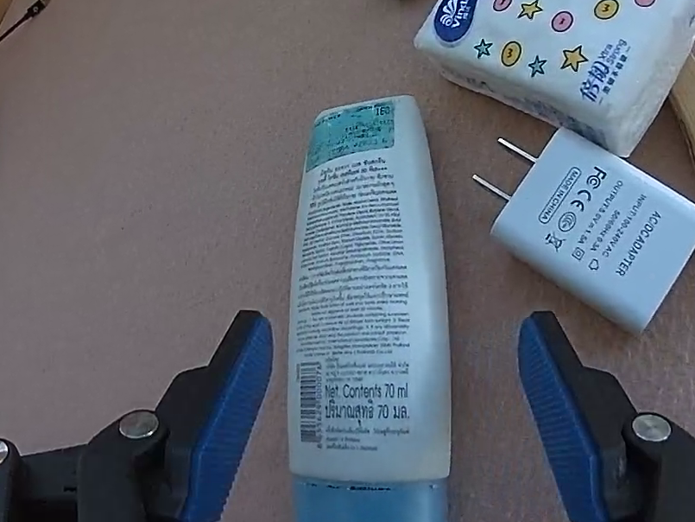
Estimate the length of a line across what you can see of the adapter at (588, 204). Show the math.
True span ≈ 3.4 cm
Opposite edges: (544, 276), (618, 157)
Span in pixels = √((618 - 544)² + (276 - 157)²) = 140 px
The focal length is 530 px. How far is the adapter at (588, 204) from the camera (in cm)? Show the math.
Distance = focal length · true span / span in pixels = 530 · 3.4 / 140 = 12.9 cm
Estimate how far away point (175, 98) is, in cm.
24.5
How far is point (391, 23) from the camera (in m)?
0.200
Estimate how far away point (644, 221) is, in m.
0.116
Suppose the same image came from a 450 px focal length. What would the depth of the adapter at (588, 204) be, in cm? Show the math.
Distance = focal length · true span / span in pixels = 450 · 3.4 / 140 = 10.9 cm
